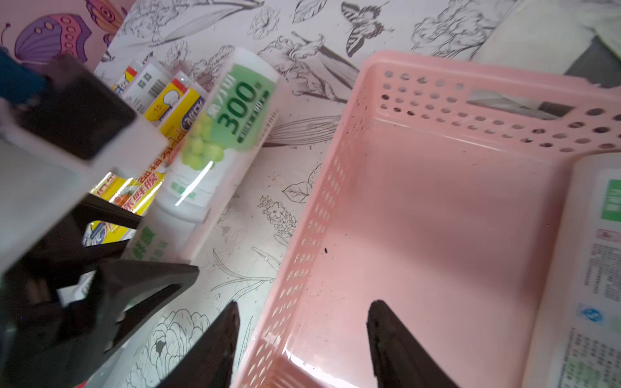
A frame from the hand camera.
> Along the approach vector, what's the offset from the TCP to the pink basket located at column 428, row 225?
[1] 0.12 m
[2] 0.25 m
1
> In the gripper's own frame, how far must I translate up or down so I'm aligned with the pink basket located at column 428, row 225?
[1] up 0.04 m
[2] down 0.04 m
2
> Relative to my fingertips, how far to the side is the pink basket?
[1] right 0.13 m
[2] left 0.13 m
1
